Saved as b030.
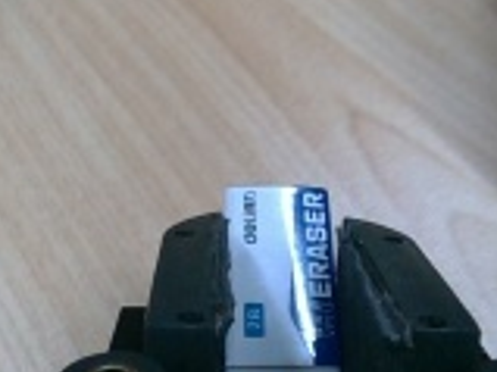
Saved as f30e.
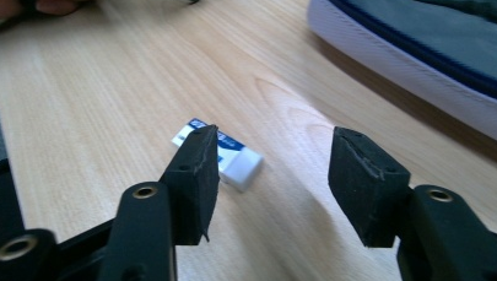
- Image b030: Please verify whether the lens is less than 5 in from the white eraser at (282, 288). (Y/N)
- Y
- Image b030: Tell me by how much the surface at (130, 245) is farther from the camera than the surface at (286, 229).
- 1.1 in
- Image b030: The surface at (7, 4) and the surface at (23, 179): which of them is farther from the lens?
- the surface at (7, 4)
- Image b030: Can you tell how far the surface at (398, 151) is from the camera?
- 5.5 in
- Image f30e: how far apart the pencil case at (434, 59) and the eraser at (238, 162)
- 3.6 in
